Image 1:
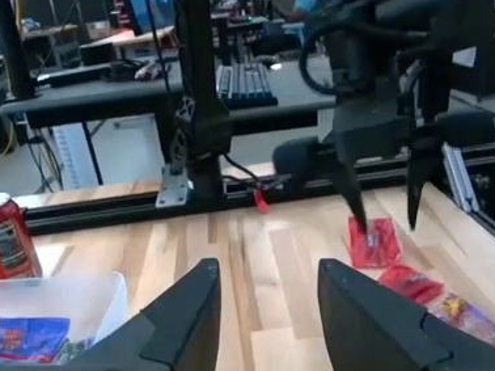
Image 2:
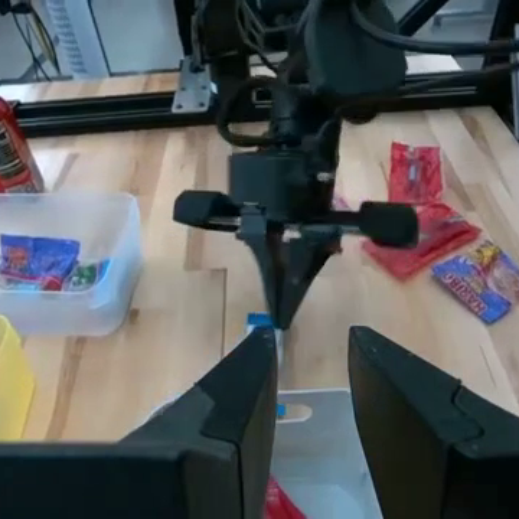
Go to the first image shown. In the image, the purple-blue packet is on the left.
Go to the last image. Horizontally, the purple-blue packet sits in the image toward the left.
